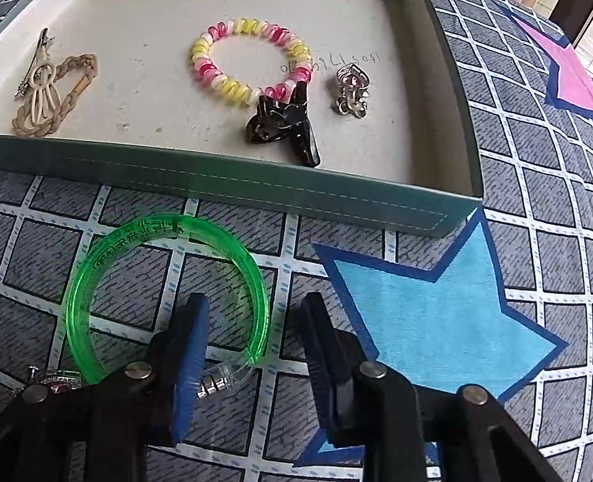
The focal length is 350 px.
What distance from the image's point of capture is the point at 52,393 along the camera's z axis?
0.06 m

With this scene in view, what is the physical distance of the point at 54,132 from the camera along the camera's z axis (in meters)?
0.15

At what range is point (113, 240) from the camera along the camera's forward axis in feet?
0.42

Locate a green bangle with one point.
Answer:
[126,278]

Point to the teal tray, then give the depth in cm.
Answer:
(206,176), 12.2 cm

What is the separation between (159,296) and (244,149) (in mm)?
74

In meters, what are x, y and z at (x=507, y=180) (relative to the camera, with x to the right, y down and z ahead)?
(0.118, -0.031, 0.166)

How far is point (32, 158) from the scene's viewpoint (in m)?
0.12

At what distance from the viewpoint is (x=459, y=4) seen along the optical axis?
0.24 m

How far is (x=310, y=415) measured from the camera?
117mm

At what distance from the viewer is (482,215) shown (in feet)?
0.51

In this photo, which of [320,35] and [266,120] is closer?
[266,120]

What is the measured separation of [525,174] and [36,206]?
0.862 feet

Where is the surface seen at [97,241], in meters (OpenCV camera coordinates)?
(-0.083, 0.001, 0.130)

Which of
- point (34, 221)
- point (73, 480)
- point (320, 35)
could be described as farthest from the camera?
point (320, 35)

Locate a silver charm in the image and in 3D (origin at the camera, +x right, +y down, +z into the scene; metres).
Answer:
(351, 91), at (0.029, -0.075, 0.164)

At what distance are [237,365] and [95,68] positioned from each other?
0.18m

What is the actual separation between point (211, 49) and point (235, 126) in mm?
63

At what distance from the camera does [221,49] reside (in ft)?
0.57

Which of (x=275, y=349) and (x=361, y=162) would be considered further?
(x=361, y=162)
